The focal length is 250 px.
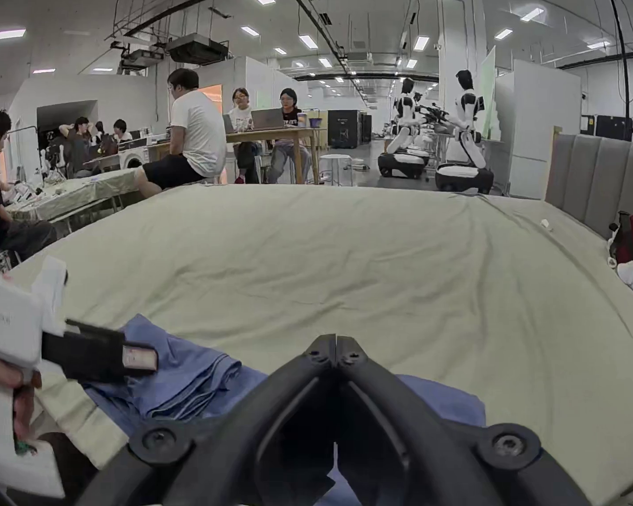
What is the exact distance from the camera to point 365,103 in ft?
22.380

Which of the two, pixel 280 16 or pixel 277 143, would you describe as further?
pixel 280 16

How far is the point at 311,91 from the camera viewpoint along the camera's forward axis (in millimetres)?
7212

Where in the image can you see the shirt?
(190,378)

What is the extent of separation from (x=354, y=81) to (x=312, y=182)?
20.287 ft

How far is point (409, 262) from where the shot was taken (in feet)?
1.624

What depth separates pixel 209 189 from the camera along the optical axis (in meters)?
1.180

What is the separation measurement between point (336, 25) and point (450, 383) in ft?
28.681

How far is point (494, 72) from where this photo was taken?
7.106 feet

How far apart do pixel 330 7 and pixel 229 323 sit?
8169 millimetres

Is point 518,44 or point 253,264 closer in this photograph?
point 253,264

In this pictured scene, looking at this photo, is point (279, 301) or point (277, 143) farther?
point (277, 143)

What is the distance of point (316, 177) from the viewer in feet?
8.306

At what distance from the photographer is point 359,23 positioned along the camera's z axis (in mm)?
5301

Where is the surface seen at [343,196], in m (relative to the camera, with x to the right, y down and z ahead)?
(0.105, -0.224, 0.969)

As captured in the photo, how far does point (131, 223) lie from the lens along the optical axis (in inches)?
30.78

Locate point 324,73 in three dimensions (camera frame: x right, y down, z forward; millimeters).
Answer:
(131, -5877, 6885)

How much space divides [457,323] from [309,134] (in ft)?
6.645
